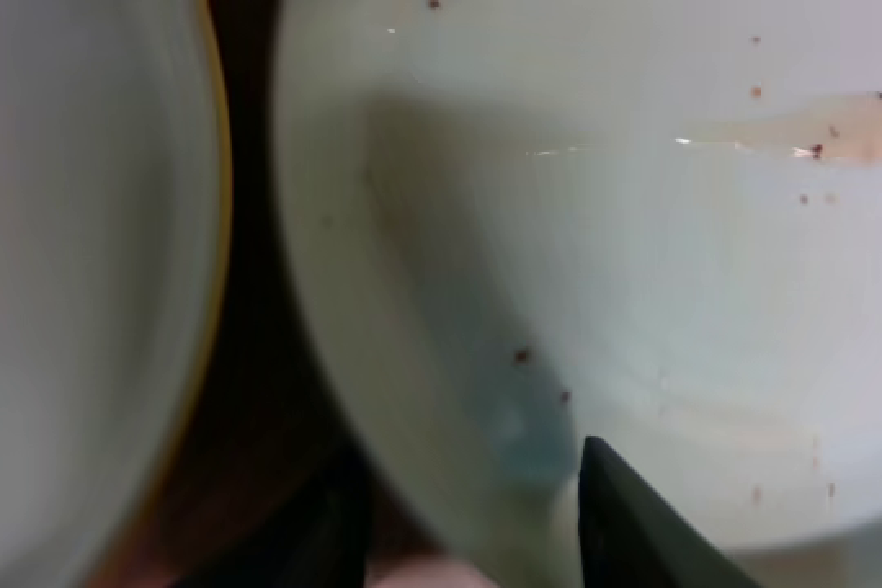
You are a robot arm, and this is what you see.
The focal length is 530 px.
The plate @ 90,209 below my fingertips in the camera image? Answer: no
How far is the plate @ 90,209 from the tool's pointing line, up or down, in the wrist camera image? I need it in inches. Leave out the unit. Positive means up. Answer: 1.9
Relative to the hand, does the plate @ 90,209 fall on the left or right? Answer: left
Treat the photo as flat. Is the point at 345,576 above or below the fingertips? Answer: below
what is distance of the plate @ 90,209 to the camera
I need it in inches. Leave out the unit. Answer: 3.4
